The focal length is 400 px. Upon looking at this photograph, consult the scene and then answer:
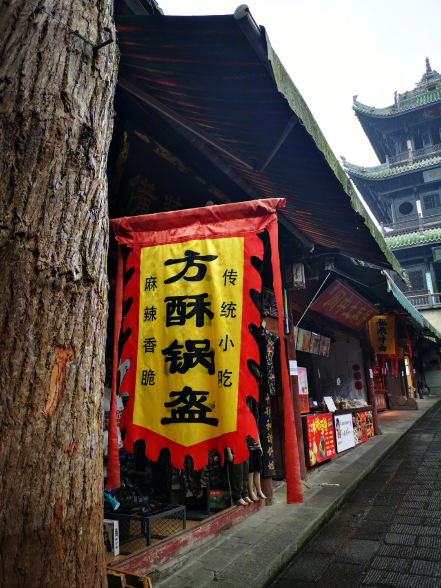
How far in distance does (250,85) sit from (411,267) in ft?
98.7

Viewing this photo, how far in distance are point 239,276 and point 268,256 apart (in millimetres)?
3758

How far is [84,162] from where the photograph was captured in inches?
79.2

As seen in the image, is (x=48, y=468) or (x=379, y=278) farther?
(x=379, y=278)

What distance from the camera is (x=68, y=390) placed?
174cm

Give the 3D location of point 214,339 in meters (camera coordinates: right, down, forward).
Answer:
(-0.05, 0.35, 3.05)

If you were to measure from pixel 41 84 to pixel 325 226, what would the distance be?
4482 millimetres

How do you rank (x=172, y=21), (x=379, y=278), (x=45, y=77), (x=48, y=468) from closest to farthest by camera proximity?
(x=48, y=468), (x=45, y=77), (x=172, y=21), (x=379, y=278)

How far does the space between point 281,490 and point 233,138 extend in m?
5.77

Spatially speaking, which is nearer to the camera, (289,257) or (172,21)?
(172,21)

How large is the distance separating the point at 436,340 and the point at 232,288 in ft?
74.9

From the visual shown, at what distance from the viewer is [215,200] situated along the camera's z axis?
532 cm

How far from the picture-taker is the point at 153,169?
4629mm

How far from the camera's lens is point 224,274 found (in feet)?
10.3

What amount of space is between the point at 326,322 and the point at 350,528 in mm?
5865

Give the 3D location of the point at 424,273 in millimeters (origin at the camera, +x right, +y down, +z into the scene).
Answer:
(14810, -1450, 28812)

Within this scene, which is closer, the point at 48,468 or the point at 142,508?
the point at 48,468

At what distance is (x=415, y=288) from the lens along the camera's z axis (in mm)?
29234

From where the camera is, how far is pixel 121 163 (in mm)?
4258

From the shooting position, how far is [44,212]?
182cm

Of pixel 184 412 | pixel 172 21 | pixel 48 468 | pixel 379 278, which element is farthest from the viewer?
pixel 379 278

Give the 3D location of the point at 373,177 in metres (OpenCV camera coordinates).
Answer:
(11.85, -9.01, 30.91)

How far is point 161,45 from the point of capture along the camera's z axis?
2.83m
